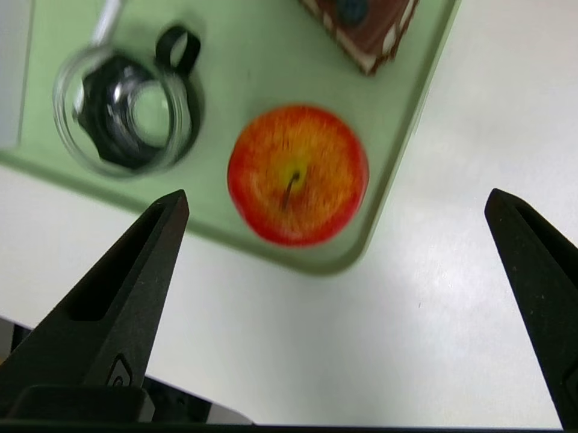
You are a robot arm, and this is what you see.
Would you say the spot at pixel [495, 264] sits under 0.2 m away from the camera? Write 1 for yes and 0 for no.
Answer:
0
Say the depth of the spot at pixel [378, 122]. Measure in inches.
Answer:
9.6 in
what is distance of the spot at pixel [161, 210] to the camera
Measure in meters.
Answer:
0.115 m
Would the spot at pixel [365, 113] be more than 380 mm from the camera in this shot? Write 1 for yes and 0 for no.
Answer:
0
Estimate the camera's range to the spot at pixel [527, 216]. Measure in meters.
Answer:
0.108 m
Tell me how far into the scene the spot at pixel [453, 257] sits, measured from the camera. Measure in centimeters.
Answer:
25.3 cm
